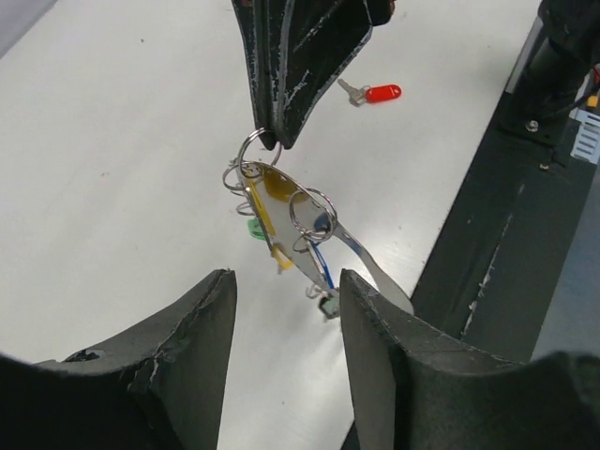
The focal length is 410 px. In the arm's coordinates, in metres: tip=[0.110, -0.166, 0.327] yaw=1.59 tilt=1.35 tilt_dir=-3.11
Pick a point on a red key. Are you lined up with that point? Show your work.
Red key: pixel (382, 93)
Going straight down, the gripper lands at: (311, 379)
Error right in the picture ~ 0.101 m
Error up in the picture ~ 0.342 m
Picture right, in the arm's axes = (cos(yaw), sin(yaw)) = (cos(1.59), sin(1.59)) = (-0.019, 1.000)
Picture up, in the arm's axes = (-sin(yaw), cos(yaw)) = (-1.000, -0.019)
Move = error right * picture right + error up * picture up = 0.101 * (-0.019, 1.000) + 0.342 * (-1.000, -0.019) = (-0.344, 0.095) m
New position = tip + move = (0.110, -0.166) + (-0.344, 0.095) = (-0.234, -0.071) m
Distance to move = sqrt((-0.344)**2 + 0.095**2) = 0.357 m
Lined up (within 0.02 m)? 0.357 >= 0.02, so no
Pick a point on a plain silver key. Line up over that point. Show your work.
Plain silver key: pixel (355, 93)
Going straight down, the gripper lands at: (311, 379)
Error right in the picture ~ 0.066 m
Error up in the picture ~ 0.345 m
Picture right, in the arm's axes = (cos(yaw), sin(yaw)) = (cos(1.59), sin(1.59)) = (-0.019, 1.000)
Picture up, in the arm's axes = (-sin(yaw), cos(yaw)) = (-1.000, -0.019)
Move = error right * picture right + error up * picture up = 0.066 * (-0.019, 1.000) + 0.345 * (-1.000, -0.019) = (-0.346, 0.059) m
New position = tip + move = (0.110, -0.166) + (-0.346, 0.059) = (-0.236, -0.107) m
Distance to move = sqrt((-0.346)**2 + 0.059**2) = 0.351 m
Lined up already (within 0.02 m)? 0.351 >= 0.02, so no
